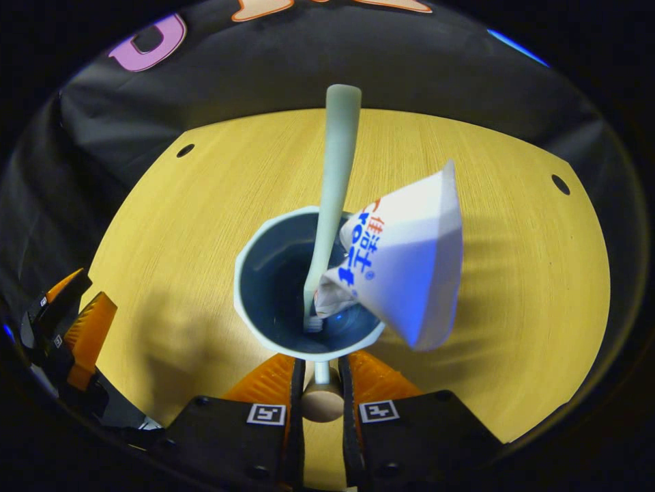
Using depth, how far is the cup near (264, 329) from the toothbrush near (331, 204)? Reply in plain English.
The segment joining the cup near (264, 329) and the toothbrush near (331, 204) has a length of 81 mm.
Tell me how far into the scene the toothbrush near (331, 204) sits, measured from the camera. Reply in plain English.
The estimated depth of the toothbrush near (331, 204) from the camera is 93 mm.
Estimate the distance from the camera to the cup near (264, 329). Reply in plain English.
Seen from the camera, the cup near (264, 329) lies at a depth of 107 mm.
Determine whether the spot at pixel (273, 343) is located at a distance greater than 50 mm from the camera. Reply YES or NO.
YES
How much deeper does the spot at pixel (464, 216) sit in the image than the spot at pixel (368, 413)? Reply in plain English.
Depth-wise, the spot at pixel (464, 216) exceeds the spot at pixel (368, 413) by 177 mm.
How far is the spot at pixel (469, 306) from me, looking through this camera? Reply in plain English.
In this image, the depth of the spot at pixel (469, 306) is roughly 189 mm.
